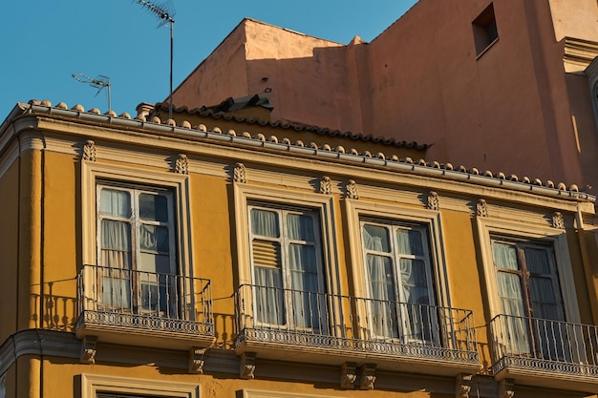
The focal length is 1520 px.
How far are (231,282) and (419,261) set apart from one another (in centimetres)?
332

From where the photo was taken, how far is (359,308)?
22469mm

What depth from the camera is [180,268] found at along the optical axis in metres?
21.6

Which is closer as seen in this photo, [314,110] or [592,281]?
[592,281]

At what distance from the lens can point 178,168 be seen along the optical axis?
2233 cm

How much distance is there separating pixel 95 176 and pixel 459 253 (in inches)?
235

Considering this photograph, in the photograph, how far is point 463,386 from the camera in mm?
22406

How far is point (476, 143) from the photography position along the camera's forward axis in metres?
29.5

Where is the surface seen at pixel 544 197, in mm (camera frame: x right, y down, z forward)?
(4036, -31, 24984)

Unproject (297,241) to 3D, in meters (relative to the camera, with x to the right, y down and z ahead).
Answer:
(-0.02, 0.64, 22.77)

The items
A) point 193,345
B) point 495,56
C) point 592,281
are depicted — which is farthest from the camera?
point 495,56

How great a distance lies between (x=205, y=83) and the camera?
33.9 meters

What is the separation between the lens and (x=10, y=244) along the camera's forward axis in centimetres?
2120

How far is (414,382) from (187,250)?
12.6ft

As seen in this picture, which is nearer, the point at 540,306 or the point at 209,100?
the point at 540,306

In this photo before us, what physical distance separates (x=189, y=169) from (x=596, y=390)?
706cm

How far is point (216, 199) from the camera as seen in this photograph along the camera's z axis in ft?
73.6

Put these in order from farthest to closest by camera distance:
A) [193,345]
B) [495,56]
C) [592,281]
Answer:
1. [495,56]
2. [592,281]
3. [193,345]

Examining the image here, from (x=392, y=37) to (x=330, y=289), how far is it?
39.2ft

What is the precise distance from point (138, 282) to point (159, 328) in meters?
1.00

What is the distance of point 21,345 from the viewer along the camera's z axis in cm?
2002

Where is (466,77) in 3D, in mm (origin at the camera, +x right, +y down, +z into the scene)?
(3334, -2412, 30281)

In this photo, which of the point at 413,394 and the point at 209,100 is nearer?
the point at 413,394
